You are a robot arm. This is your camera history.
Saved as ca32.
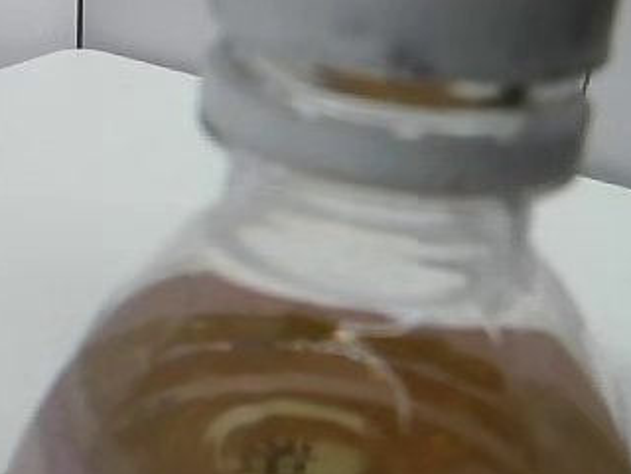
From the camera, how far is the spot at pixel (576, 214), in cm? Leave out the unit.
57.4
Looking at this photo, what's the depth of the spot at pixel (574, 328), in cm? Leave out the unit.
43.0
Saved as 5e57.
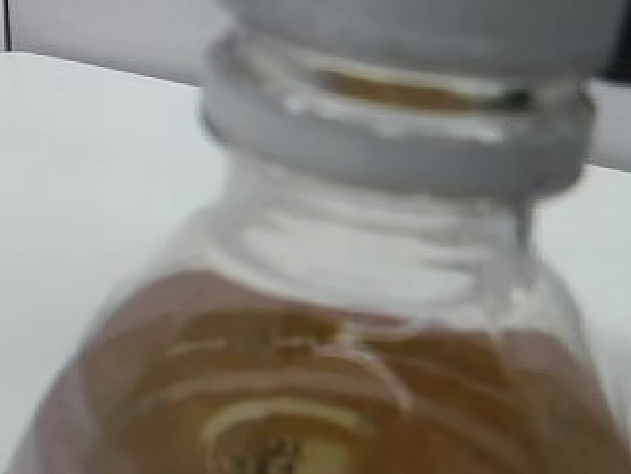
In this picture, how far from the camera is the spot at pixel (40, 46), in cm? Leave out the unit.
73.3
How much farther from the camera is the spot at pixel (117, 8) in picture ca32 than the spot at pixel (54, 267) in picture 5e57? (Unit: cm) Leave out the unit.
29.5
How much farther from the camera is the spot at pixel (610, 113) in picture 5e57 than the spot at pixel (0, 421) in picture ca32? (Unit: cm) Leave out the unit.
30.3
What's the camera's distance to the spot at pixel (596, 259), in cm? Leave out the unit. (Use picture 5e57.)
50.0
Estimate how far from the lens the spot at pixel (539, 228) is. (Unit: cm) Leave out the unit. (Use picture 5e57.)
53.0
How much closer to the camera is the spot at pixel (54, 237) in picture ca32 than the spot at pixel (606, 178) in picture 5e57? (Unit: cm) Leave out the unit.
15.4
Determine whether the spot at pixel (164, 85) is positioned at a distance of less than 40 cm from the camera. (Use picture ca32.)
No
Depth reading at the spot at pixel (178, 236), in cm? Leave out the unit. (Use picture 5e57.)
46.8
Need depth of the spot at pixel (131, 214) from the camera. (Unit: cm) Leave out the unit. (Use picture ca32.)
48.8
